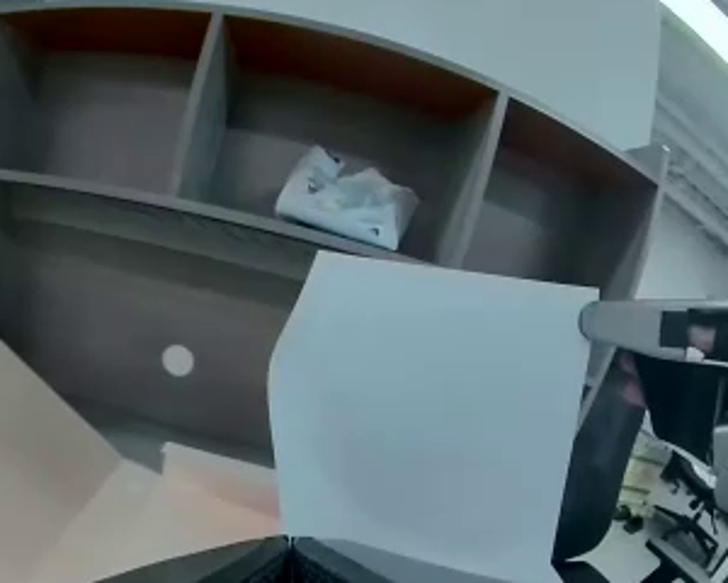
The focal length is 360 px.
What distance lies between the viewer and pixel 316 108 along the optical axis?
1.580ft

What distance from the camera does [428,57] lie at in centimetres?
37.1

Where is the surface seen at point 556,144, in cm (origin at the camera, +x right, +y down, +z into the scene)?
(25.1, -19.2, 46.1)

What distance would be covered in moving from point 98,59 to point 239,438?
2.048 ft

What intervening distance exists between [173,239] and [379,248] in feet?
0.922

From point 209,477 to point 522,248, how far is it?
0.540m

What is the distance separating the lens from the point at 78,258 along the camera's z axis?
44.4 cm

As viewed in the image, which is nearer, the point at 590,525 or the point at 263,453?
the point at 263,453

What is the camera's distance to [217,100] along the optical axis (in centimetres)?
39.2

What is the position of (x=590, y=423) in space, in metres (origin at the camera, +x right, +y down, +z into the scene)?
(0.572, 0.302, 0.829)

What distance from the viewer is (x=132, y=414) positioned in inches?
19.22

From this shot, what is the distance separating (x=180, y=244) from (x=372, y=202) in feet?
0.854

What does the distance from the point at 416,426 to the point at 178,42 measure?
52.1cm

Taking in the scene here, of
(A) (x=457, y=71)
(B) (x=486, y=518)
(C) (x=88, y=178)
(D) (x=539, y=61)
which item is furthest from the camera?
(D) (x=539, y=61)

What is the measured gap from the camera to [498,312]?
0.734 ft

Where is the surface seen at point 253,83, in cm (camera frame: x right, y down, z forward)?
(-13.8, -28.7, 46.2)

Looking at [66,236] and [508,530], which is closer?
[508,530]

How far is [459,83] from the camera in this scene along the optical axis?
39.6 cm

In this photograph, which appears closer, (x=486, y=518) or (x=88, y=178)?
(x=486, y=518)

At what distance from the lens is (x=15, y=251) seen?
0.416 metres

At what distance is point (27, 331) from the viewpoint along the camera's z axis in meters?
0.439

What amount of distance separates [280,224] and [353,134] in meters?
0.206

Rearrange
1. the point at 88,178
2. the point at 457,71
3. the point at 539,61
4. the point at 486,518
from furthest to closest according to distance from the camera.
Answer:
the point at 539,61, the point at 88,178, the point at 457,71, the point at 486,518
